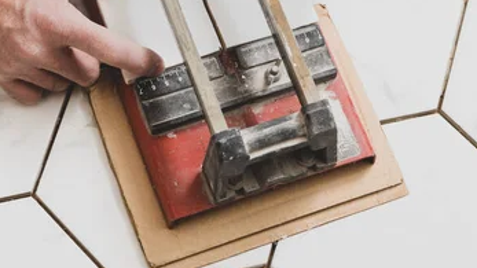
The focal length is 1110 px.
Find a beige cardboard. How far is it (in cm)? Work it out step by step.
Location: (252, 210)
Edge pixels: (128, 205), (397, 166)
Size in pixels = sqrt((397 - 128)**2 + (205 - 166)**2) = 272 px
Real size ~ 21.7 cm
Distance = focal length * real size / size in pixels = 1110 * 21.7 / 272 = 88.6 cm
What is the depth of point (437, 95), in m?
0.919
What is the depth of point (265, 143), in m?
0.802
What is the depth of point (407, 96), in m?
0.919
